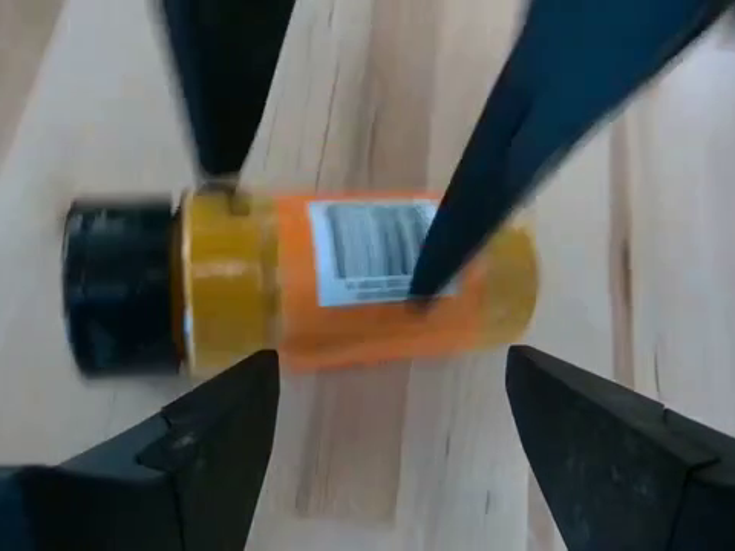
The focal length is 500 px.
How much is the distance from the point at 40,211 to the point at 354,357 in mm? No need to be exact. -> 98
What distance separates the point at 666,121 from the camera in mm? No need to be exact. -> 220
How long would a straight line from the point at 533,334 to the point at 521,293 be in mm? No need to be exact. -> 47
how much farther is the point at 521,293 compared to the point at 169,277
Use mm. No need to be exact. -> 26
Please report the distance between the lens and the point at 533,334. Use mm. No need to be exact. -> 174
